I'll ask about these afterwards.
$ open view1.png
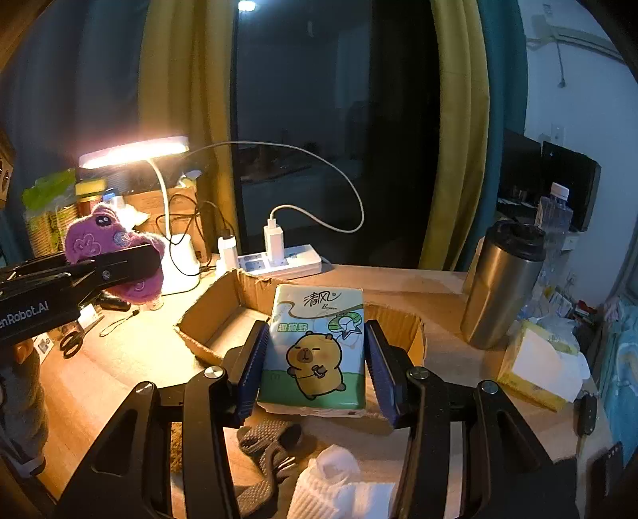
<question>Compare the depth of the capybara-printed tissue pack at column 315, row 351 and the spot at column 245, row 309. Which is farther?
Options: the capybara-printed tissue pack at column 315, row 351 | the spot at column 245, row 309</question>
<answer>the spot at column 245, row 309</answer>
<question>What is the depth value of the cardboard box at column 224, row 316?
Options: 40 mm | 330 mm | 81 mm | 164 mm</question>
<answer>330 mm</answer>
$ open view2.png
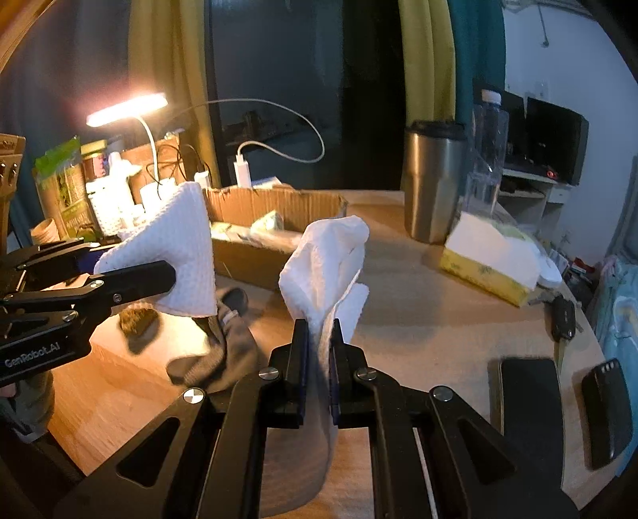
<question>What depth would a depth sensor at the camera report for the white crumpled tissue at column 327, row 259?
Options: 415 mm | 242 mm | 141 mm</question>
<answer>141 mm</answer>
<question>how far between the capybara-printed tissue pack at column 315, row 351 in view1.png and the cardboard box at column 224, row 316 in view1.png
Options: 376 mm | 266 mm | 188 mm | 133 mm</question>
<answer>266 mm</answer>
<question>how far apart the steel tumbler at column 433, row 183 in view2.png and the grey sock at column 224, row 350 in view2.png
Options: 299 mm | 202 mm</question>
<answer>299 mm</answer>
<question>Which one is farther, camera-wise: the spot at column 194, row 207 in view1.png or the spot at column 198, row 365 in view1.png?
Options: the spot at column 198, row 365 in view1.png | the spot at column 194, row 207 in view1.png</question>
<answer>the spot at column 194, row 207 in view1.png</answer>
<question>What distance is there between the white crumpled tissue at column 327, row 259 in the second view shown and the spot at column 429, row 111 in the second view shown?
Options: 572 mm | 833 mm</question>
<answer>833 mm</answer>
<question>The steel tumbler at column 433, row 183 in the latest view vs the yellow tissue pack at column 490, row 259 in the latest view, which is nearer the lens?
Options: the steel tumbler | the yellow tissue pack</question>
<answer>the yellow tissue pack</answer>
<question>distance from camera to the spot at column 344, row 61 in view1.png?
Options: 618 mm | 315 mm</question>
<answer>618 mm</answer>
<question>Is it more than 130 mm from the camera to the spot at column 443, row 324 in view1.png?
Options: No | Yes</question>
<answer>Yes</answer>
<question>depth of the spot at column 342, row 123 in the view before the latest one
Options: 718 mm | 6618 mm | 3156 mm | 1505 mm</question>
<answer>718 mm</answer>
